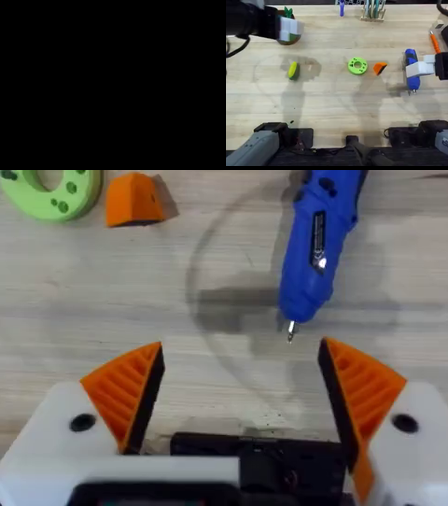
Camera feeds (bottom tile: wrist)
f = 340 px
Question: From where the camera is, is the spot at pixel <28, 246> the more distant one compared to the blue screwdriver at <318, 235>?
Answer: Yes

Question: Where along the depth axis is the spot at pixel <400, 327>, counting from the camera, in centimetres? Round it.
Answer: 33 cm

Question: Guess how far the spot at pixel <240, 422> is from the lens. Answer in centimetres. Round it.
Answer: 39 cm

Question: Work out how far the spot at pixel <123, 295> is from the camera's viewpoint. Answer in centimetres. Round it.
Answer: 35 cm

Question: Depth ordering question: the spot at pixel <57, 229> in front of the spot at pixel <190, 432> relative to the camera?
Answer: Yes

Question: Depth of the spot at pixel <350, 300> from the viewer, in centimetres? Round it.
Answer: 33 cm

